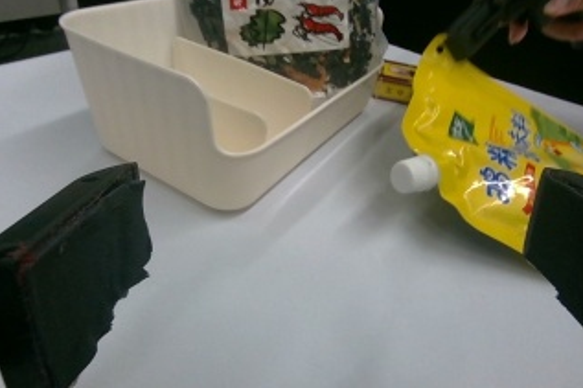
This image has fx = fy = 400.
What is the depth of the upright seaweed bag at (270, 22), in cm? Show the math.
Physical size ≈ 16.0 cm
Endpoints: (182, 22), (379, 22)
Size in pixels = 379 - 182 = 197 px
Distance from the camera = focal length * physical size / size in pixels = 400 * 16.0 / 197 = 32.5 cm
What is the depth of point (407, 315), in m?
0.21
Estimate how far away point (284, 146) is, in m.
0.25
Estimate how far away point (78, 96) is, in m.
0.34
